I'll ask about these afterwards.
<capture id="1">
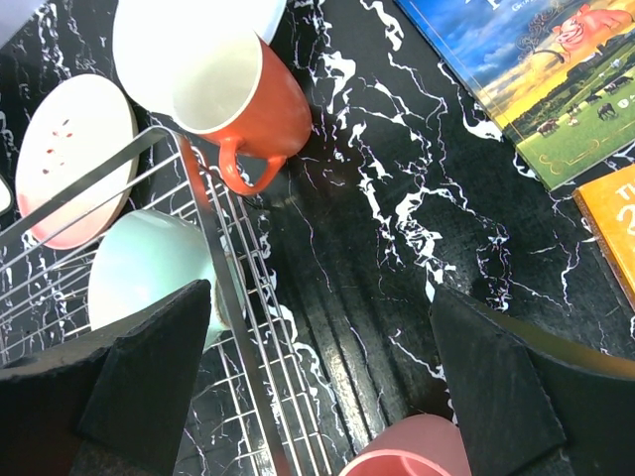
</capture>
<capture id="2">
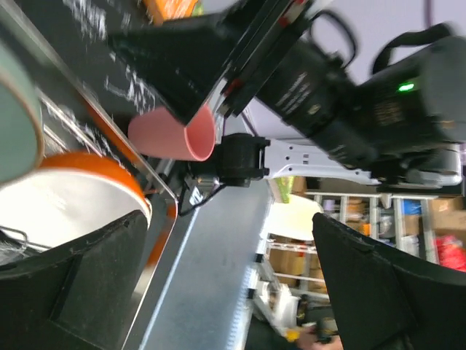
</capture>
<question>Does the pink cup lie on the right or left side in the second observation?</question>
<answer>left</answer>
